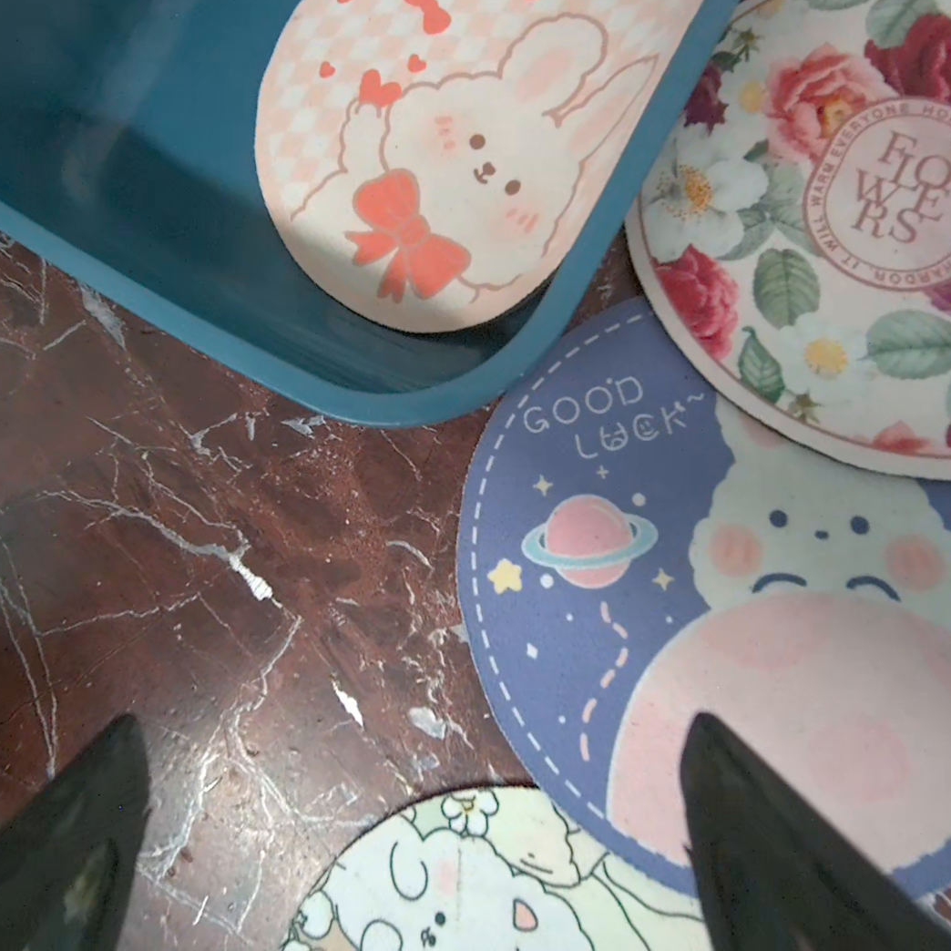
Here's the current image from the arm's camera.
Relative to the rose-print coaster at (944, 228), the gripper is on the left.
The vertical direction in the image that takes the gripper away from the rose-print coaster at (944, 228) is down.
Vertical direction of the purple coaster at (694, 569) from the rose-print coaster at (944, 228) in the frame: down
